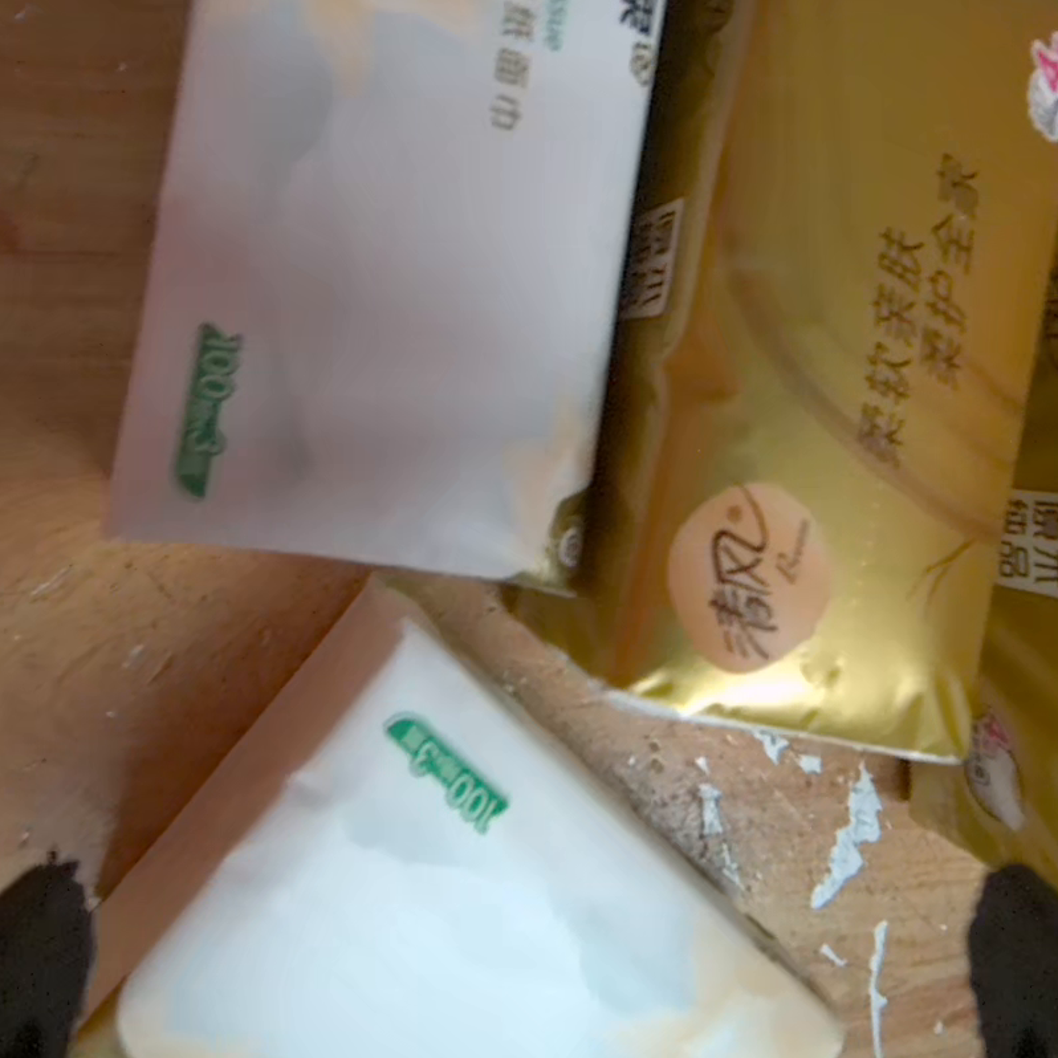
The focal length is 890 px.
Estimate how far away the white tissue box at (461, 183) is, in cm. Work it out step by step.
Physical span: about 8.5 cm
Edges: (172, 135), (629, 211)
Span in pixels = sqrt((629 - 172)^2 + (211 - 135)^2) = 463 px
Distance from the camera = focal length * physical span / span in pixels = 890 * 8.5 / 463 = 16.3 cm
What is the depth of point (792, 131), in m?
0.168
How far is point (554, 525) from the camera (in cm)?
17.3
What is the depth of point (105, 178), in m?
0.195
